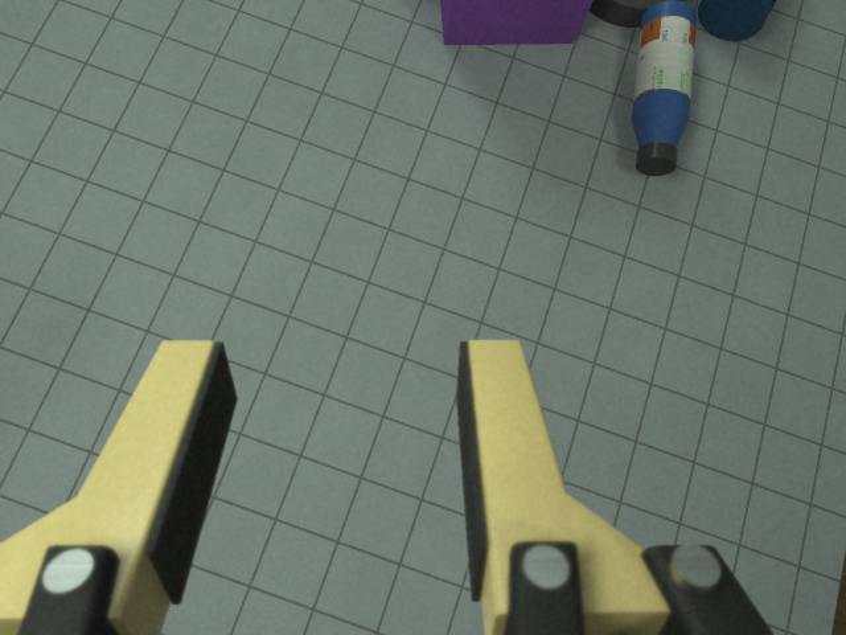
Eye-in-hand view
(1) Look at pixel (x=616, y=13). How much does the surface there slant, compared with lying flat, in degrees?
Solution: 90
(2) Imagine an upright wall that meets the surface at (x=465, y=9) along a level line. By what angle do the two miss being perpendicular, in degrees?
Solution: 90
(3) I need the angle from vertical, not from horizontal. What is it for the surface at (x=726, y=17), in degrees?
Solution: 0
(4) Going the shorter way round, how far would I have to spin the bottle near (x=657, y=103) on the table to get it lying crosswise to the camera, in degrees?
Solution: 80
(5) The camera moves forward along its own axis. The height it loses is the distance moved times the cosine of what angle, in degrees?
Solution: 14
